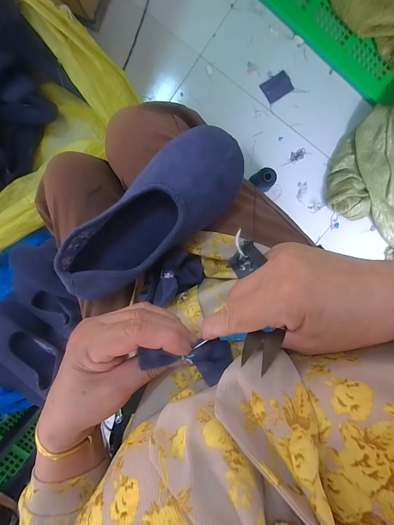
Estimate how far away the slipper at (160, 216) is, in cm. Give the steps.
Edges: (74, 296), (237, 142)
Real size across the line of sight ≈ 25.0 cm
Size in the image = √((237 - 74)² + (296 - 142)²) = 224 px
Focal length ≈ 260 px
Distance from the camera = focal length · real size / size in the image = 260 · 25.0 / 224 = 29.0 cm
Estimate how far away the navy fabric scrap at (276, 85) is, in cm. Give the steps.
Edges: (264, 95), (290, 78)
Real size across the line of sight ≈ 8.7 cm
Size in the image = √((290 - 264)² + (95 - 78)²) = 31 px
Distance from the camera = focal length · real size / size in the image = 260 · 8.7 / 31 = 73.0 cm
